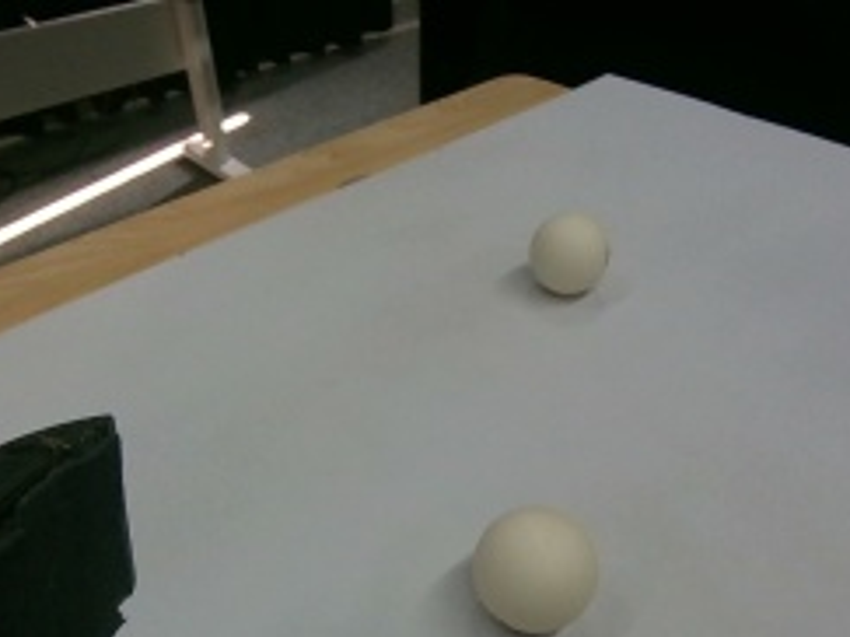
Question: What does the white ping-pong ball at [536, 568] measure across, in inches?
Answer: 1.5

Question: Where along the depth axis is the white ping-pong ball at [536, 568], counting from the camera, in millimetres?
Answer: 229

